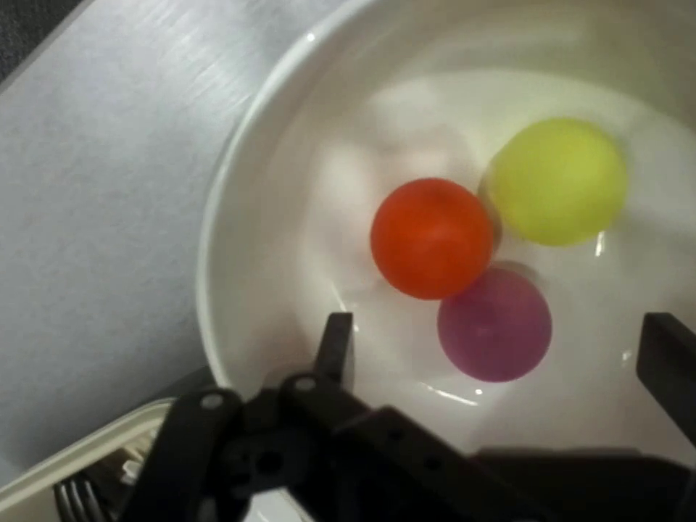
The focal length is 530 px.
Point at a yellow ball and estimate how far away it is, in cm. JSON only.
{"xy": [556, 181], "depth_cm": 15.8}
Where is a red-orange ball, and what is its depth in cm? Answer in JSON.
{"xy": [433, 239], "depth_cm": 16.0}
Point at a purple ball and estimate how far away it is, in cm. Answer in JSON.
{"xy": [494, 325], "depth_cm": 18.3}
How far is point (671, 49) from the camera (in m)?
0.157
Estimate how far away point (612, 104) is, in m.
0.174
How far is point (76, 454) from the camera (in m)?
0.187
